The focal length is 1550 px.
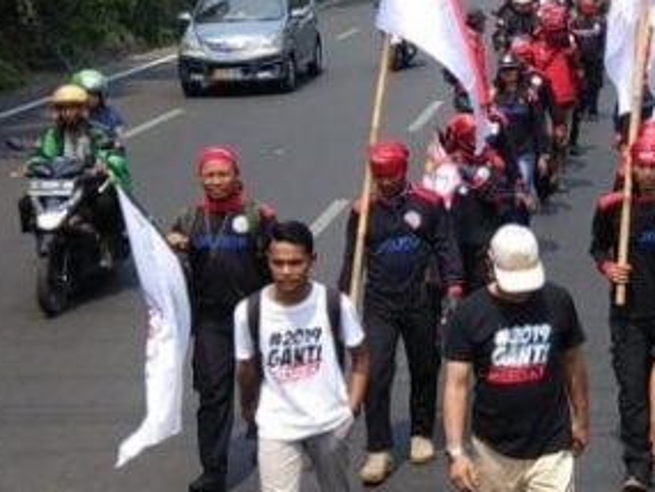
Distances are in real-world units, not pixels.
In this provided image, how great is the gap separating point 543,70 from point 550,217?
2000mm

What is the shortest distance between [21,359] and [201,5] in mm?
16042

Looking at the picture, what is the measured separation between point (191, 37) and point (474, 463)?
1890 cm

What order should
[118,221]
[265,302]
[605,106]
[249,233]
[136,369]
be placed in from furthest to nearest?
[605,106] > [118,221] > [136,369] > [249,233] > [265,302]

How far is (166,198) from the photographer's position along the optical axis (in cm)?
1531

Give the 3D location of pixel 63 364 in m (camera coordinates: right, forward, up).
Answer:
(-1.66, 10.00, -0.75)

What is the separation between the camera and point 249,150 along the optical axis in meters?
18.3

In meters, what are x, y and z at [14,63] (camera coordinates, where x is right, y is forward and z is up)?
(-5.47, 28.05, 3.21)

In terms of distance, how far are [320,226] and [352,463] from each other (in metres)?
5.78

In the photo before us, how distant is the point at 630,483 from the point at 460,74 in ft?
8.77

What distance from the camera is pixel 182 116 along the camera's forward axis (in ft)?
72.0

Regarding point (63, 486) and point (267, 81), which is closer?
point (63, 486)

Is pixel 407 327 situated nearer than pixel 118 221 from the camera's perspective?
Yes

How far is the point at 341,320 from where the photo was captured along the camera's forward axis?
620cm

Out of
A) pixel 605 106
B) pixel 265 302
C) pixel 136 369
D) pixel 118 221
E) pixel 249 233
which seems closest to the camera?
pixel 265 302

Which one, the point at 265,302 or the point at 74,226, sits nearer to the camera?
the point at 265,302

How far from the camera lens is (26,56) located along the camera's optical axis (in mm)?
28703

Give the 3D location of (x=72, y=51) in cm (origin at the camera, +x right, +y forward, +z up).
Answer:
(-475, 2974, 364)

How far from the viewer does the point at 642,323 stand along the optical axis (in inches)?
295

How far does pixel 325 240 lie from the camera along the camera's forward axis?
13.2 meters

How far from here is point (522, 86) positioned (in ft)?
42.2

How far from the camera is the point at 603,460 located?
7.90 metres

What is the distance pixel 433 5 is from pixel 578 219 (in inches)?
215
